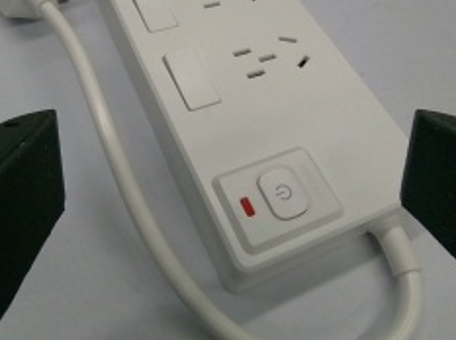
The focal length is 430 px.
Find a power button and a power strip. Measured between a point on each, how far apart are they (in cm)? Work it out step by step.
Power button: pixel (278, 182), depth ≈ 14.6 cm
Power strip: pixel (282, 137), depth ≈ 15.9 cm
Gap in the image plane ≈ 1.6 cm
Depth gap = 15.9 - 14.6 = 1.3 cm
Distance = √(gap in the image plane² + depth gap²) = √(1.6² + 1.3²) = 2.1 cm
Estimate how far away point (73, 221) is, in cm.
16.0
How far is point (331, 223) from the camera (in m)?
0.14
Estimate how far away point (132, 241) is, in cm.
15.8
